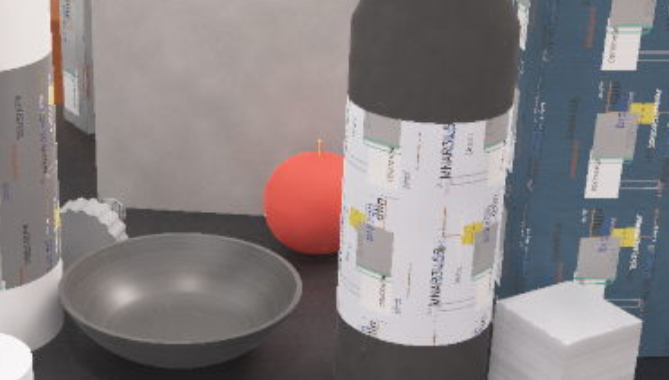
The nearer to the camera, of the bottle seen at x=428, y=125 and pixel x=326, y=101, is the bottle seen at x=428, y=125.
From pixel x=326, y=101 to the bottle seen at x=428, y=125 it is 24.8 centimetres.
From where the picture was taken, pixel x=252, y=56 is about 76.3 centimetres away.
The depth of pixel x=326, y=35 minus the depth of pixel x=524, y=271 comes out to 13.3 centimetres.
